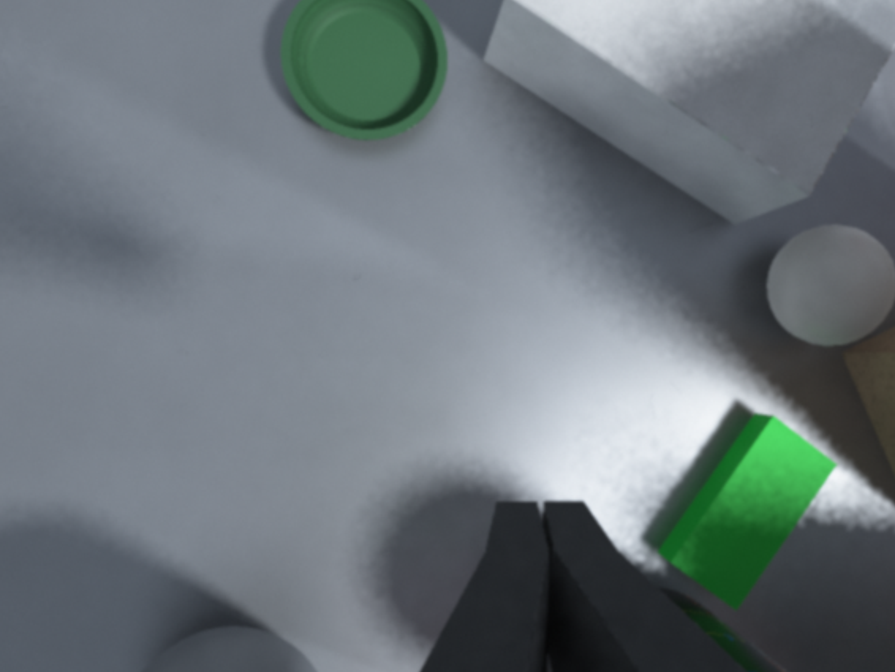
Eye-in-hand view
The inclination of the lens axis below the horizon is 85°.
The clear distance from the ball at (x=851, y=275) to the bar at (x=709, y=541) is 1.1 inches.
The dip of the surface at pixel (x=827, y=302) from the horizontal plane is 37°.
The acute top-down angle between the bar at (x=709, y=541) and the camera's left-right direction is 53°.
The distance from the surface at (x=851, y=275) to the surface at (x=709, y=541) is 4.1 inches.
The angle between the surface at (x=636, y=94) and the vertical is 0°.
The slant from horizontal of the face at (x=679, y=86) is 0°.
